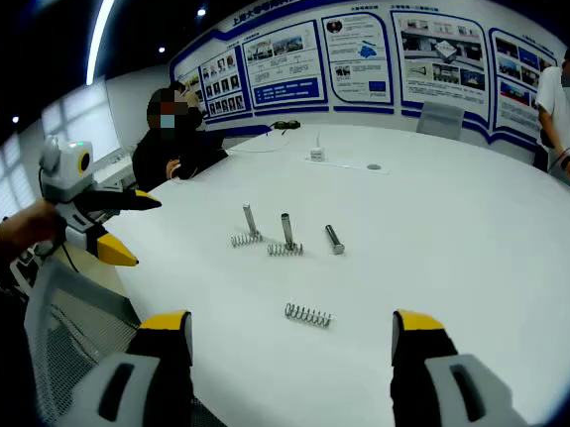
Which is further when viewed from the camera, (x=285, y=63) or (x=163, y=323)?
(x=285, y=63)

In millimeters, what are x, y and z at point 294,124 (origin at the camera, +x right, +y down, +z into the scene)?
(53, -505, 1104)

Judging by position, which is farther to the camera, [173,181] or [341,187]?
[173,181]

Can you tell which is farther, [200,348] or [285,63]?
[285,63]

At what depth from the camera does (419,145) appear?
2.199 ft

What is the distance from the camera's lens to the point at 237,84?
271.7 centimetres

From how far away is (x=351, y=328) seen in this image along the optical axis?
0.624 ft

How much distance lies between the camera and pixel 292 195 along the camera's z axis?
45.7 cm

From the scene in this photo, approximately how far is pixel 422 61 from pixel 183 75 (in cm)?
423.0

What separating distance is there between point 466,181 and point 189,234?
0.691 metres

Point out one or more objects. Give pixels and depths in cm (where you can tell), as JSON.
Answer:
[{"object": "lone spring", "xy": [308, 315], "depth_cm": 21.3}, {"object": "person", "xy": [175, 135]}]

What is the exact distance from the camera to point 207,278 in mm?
285

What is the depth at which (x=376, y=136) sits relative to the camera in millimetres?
811

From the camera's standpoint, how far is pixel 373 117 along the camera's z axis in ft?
6.362

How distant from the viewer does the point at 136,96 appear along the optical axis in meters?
3.201

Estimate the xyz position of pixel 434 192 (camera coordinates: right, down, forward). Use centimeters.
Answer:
(33.4, -4.8, 37.8)

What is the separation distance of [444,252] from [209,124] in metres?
4.219

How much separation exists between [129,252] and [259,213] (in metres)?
0.274
